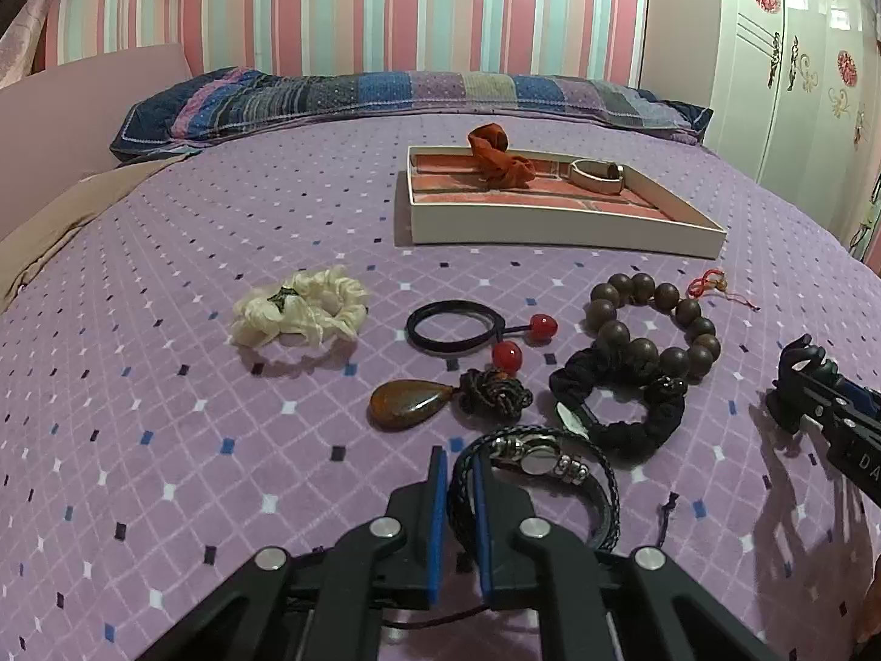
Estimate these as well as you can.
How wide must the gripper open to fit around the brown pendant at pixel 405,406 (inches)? 0.9
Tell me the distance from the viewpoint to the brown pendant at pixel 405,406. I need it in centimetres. 16.4
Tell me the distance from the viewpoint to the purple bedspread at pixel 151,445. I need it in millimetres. 138
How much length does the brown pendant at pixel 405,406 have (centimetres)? 3.6
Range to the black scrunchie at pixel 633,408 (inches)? 6.8
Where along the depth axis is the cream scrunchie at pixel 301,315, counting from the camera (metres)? 0.164
